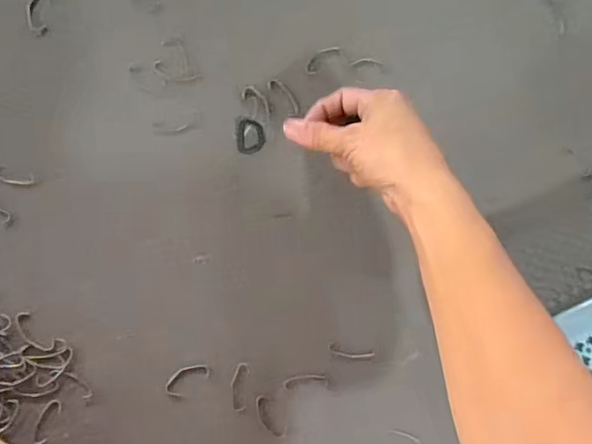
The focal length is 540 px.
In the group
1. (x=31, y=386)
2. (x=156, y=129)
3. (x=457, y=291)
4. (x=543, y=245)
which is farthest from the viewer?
(x=543, y=245)

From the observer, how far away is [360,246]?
0.46m

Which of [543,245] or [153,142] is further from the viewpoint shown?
[543,245]

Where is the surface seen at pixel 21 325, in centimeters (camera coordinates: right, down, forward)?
(-21.8, 8.3, 41.3)

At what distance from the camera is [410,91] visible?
510mm

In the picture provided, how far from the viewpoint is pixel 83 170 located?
43.8 cm

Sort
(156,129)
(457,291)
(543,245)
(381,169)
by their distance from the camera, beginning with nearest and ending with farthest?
(457,291) < (381,169) < (156,129) < (543,245)

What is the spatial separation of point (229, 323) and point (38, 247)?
169 millimetres

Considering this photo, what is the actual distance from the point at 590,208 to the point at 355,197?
22.9 cm

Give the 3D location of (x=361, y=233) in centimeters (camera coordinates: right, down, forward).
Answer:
(5.5, 1.0, 46.1)

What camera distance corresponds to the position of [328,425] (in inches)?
18.05

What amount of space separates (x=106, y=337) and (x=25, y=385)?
70 millimetres

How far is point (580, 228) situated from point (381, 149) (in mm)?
279

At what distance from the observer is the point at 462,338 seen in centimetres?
29.8

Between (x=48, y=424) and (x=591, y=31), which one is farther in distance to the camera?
(x=591, y=31)

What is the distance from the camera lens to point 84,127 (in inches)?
17.60

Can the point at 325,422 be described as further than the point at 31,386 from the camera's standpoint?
Yes

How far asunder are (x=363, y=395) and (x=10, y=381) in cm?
28.7

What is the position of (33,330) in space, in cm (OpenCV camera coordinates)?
(-20.9, 8.7, 41.5)

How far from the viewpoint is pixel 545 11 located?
0.54 m

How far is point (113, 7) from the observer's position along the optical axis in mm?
482

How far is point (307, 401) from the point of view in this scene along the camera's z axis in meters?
0.46

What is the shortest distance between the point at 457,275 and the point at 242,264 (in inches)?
7.87
